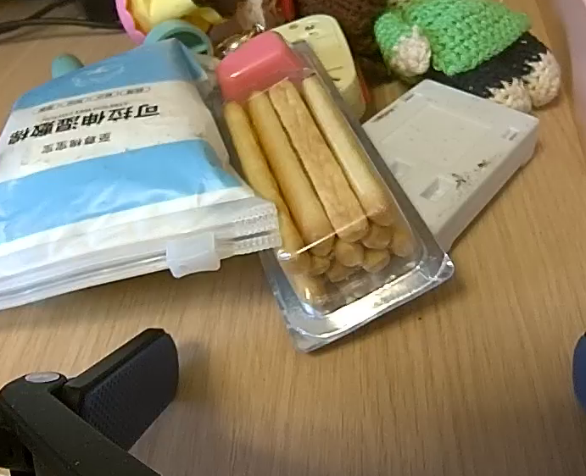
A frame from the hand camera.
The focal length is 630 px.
> Could you estimate how far the point at (132, 225) is from the camera?
It's roughly 15.0 cm from the lens.
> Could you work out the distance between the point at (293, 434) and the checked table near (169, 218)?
I'd need a view that shows the checked table, and this one doesn't.
> Where in the image do you see a crocheted doll, and how far from the camera (in centimetres)?
(414, 2), 23.4 cm
> Where in the image do you see the blue-and-white pouch, and how far from the camera (in centimetres)?
(108, 180), 15.5 cm
> Judging from the image, how far is the point at (583, 176) from the white plastic case near (452, 155)?
Close to 5.5 cm.
